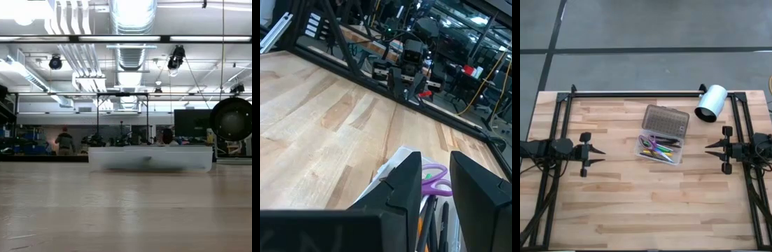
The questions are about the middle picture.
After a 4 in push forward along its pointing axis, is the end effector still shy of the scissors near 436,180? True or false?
True
